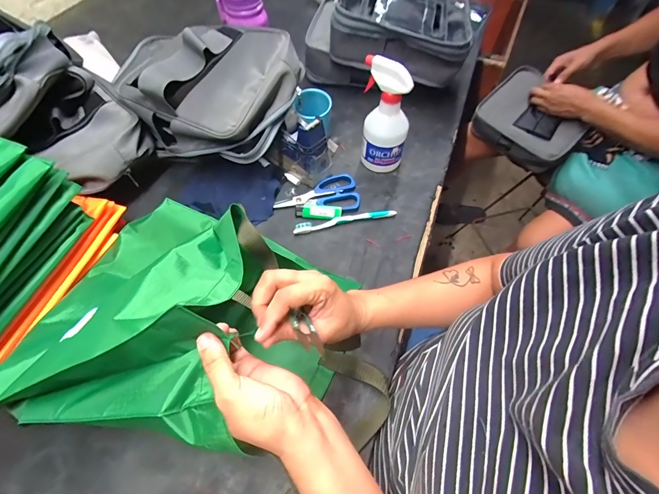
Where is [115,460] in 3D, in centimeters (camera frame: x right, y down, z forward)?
(-25.2, 25.2, 36.9)

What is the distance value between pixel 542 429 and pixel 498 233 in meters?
1.540

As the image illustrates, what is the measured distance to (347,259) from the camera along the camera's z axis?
511mm

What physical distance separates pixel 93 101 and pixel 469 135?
0.980 metres

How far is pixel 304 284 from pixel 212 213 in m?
0.330

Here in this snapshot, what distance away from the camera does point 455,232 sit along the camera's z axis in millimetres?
1492

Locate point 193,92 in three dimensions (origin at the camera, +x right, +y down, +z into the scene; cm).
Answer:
(-22.5, -25.7, 51.8)

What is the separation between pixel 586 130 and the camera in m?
0.829

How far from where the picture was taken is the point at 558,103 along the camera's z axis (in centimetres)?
83.4

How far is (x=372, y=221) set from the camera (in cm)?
54.3

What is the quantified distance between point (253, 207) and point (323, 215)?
0.417 feet

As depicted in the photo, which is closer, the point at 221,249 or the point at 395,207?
the point at 221,249

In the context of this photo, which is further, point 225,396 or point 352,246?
point 352,246

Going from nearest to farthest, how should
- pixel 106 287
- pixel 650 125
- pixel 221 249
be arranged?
pixel 221 249 → pixel 106 287 → pixel 650 125

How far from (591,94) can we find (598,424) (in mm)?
1031

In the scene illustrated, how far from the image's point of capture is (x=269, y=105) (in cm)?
51.7

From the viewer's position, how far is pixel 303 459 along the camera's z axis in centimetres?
23.3

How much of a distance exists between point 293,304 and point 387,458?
0.801 feet

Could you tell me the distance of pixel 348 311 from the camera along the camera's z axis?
302 mm

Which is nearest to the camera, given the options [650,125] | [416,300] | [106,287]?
[416,300]

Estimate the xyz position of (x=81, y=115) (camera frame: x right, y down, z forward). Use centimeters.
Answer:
(-43.6, -23.2, 55.0)

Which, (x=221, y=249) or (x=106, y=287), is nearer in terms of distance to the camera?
(x=221, y=249)

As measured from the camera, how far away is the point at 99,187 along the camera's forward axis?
19.86 inches
